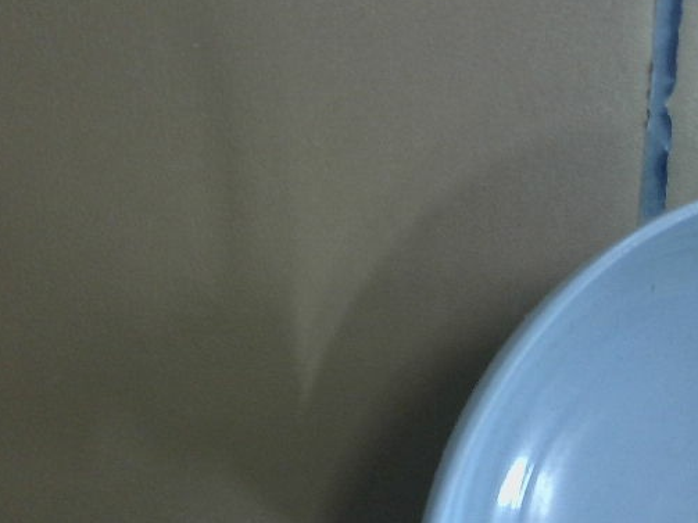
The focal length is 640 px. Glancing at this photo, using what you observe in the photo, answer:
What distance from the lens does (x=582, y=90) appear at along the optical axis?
0.574 feet

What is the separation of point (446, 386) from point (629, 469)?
0.190ft

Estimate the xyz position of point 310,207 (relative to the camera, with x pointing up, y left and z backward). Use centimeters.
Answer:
(1.3, 0.9, -15.5)

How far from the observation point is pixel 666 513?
0.586 ft

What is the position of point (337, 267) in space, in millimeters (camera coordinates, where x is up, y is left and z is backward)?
(-1, 3, -159)

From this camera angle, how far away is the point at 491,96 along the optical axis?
0.167 meters

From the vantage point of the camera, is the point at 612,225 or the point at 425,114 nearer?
the point at 425,114

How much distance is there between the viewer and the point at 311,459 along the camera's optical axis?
0.535 feet

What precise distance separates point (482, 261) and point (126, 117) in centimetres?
9.4

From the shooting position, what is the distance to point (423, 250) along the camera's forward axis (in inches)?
6.53

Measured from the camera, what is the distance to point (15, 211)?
0.446 ft

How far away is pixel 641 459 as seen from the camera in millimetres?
177

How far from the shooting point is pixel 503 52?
0.166 metres

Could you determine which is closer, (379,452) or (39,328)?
(39,328)

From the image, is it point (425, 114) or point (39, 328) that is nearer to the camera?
point (39, 328)

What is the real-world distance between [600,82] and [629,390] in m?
0.086

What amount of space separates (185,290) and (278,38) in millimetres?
61

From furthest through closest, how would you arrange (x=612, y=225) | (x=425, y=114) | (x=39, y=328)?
1. (x=612, y=225)
2. (x=425, y=114)
3. (x=39, y=328)

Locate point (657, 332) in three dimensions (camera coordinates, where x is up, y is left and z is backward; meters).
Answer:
(-0.020, -0.085, -0.175)

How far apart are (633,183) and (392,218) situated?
0.075 meters

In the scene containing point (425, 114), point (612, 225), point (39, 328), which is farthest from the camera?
point (612, 225)

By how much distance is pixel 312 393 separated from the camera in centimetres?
16.1

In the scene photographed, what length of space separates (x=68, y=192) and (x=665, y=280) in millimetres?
150
